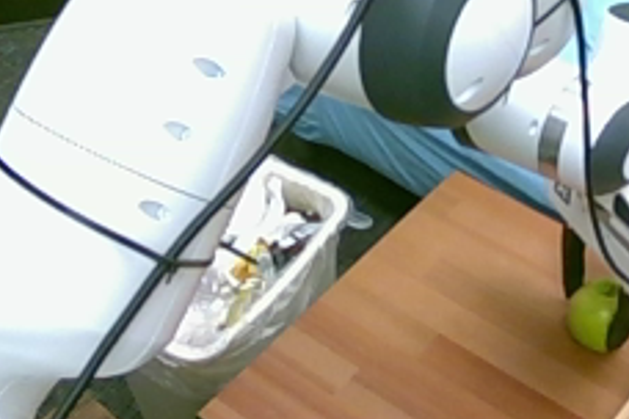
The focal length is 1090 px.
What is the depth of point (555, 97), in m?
0.88
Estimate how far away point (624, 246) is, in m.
1.00
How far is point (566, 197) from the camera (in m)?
1.10
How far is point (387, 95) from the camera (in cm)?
51.8
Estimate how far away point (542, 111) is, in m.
0.88
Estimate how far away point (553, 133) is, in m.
0.88
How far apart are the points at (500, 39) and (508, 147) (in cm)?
41.2
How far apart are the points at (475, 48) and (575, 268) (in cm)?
66.4
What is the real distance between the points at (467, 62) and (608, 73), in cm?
41.3
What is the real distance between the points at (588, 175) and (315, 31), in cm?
40.4
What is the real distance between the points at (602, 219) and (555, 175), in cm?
16.0
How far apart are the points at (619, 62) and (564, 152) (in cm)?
8.8
